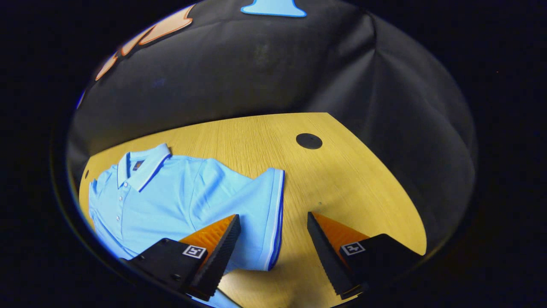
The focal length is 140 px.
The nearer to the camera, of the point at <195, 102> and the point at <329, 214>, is the point at <329, 214>.
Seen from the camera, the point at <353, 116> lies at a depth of 447 millimeters.
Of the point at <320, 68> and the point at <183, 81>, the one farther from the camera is the point at <320, 68>.
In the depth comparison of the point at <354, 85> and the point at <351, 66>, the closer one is the point at <351, 66>.
